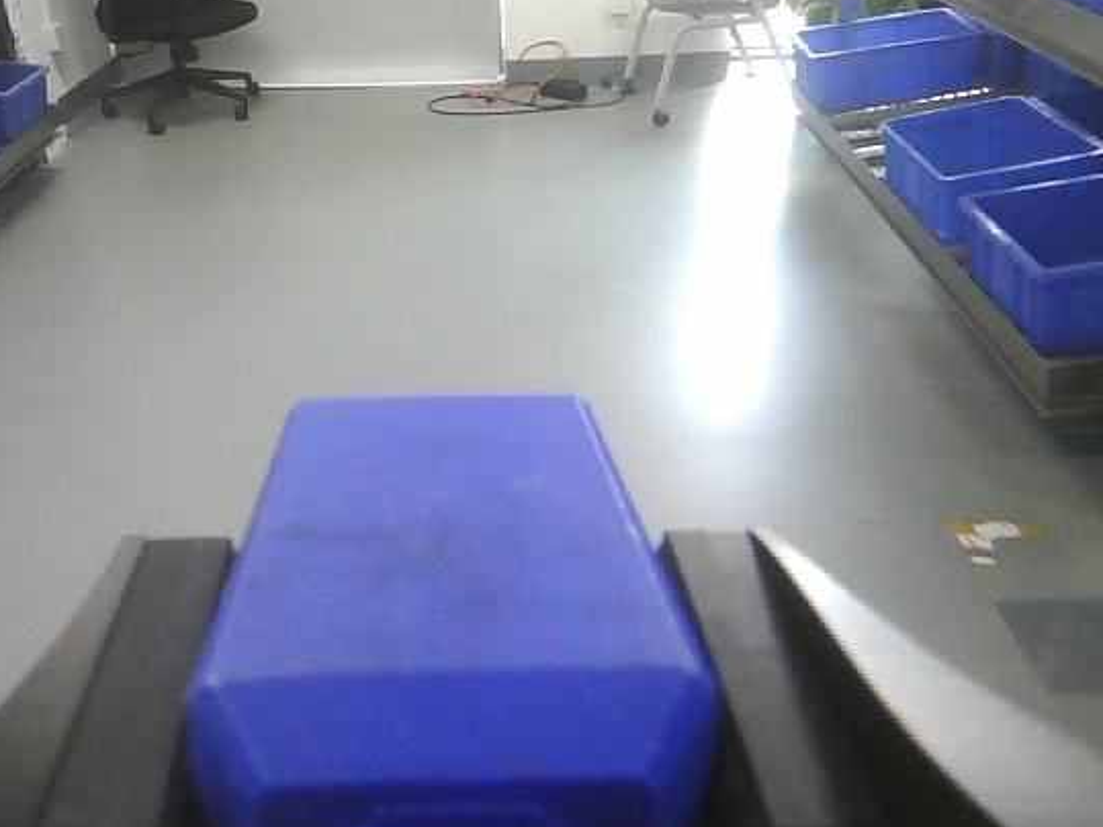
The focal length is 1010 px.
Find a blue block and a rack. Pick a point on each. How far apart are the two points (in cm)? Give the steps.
Blue block: at (455, 662), depth ≈ 7.8 cm
Rack: at (1065, 385), depth ≈ 165.0 cm
Difference across the image ≈ 100.4 cm
Depth difference = 165.0 − 7.8 = 157.2 cm
Straight-line distance = √(difference across the image² + depth difference²) = √(100.4² + 157.2²) = 186.5 cm
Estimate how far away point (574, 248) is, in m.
2.665
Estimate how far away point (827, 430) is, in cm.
187.7
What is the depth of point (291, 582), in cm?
8.9
